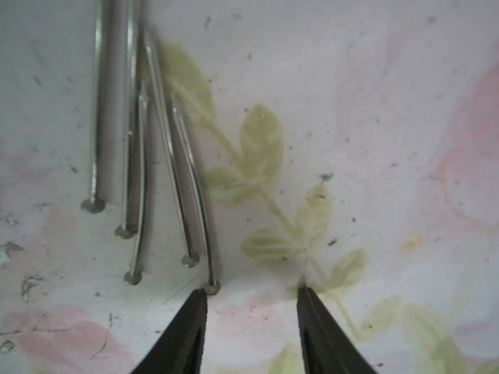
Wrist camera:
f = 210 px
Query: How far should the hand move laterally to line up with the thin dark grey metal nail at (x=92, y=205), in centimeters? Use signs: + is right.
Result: -5.6
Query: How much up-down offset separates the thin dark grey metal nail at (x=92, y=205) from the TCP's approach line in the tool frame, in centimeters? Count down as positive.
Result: -4.8
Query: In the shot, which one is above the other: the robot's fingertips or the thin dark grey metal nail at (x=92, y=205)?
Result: the thin dark grey metal nail at (x=92, y=205)
